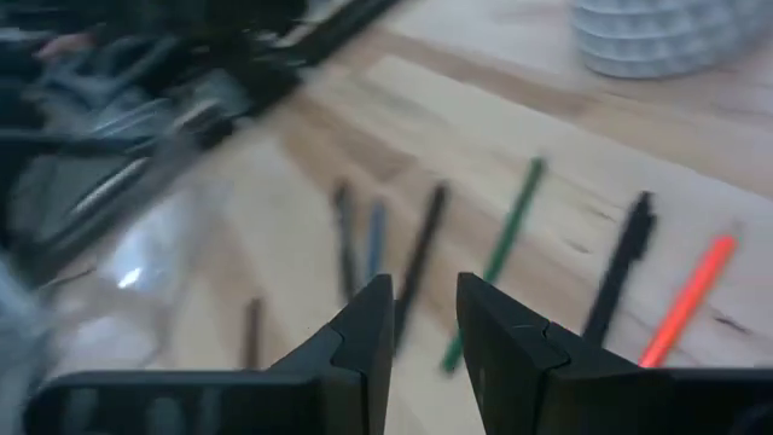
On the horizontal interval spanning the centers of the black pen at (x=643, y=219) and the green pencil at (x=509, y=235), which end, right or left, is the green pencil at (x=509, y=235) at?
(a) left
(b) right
(a)
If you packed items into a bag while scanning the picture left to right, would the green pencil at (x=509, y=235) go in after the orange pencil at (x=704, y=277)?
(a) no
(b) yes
(a)
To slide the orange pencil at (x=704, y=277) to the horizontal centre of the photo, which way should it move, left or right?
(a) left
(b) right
(a)
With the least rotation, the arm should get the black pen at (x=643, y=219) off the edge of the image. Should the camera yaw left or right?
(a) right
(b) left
(b)
